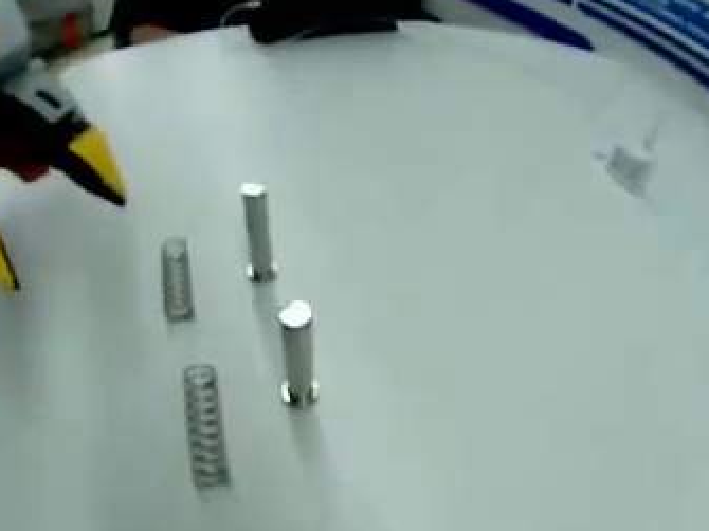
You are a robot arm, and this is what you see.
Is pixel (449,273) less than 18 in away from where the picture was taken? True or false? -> true
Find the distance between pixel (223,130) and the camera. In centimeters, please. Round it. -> 37 cm
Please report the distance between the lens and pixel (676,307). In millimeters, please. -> 265 mm
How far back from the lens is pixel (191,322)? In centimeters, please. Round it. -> 22 cm
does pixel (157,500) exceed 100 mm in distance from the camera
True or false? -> true
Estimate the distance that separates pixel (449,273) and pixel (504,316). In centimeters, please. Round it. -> 4 cm
